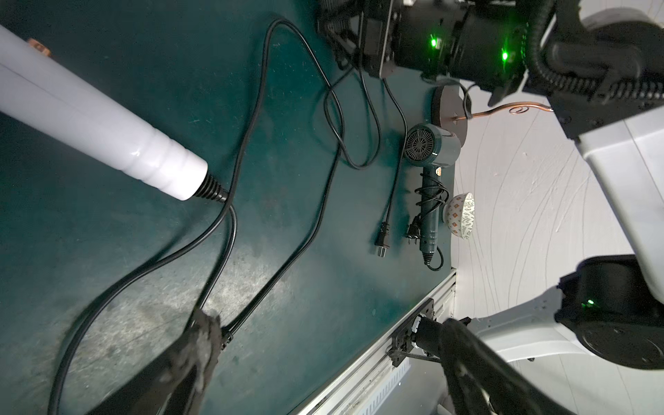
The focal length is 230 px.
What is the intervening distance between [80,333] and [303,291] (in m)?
0.194

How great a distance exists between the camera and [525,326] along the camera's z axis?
293 mm

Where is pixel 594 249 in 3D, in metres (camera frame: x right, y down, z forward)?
(0.625, 0.109, 0.544)

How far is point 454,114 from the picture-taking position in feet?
1.928

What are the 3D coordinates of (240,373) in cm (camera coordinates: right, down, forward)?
(-9.0, 16.6, 23.9)

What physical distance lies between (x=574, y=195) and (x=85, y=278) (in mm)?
857

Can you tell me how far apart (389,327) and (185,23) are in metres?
0.516

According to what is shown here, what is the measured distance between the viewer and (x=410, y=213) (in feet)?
1.610

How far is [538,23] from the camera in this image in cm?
16.1

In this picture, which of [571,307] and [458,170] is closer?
[571,307]

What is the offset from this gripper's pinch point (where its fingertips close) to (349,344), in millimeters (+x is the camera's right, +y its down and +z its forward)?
(34, 163, 273)

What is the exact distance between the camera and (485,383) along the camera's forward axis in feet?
0.228

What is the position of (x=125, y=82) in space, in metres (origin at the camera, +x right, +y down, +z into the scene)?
(-0.140, -0.076, 0.160)

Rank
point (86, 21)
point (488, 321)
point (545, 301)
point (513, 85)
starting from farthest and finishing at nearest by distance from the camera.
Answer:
1. point (488, 321)
2. point (545, 301)
3. point (513, 85)
4. point (86, 21)

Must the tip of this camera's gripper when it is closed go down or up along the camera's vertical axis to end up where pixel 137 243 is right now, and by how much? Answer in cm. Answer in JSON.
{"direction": "up", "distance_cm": 2.0}

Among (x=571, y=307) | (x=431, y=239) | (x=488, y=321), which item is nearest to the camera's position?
(x=571, y=307)

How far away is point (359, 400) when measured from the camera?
0.391 m

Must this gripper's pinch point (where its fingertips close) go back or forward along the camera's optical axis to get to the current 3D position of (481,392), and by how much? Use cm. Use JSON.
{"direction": "back", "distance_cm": 2.1}

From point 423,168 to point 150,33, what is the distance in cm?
44.1

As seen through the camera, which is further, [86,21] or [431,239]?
[431,239]

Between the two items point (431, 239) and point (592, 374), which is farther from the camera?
point (592, 374)

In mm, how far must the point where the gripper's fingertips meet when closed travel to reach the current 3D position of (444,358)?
47

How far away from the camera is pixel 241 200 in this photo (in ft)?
0.741

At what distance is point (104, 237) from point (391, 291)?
43.1 centimetres

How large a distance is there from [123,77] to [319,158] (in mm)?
189

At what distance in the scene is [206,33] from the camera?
0.635 ft

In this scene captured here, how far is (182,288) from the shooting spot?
19.5cm
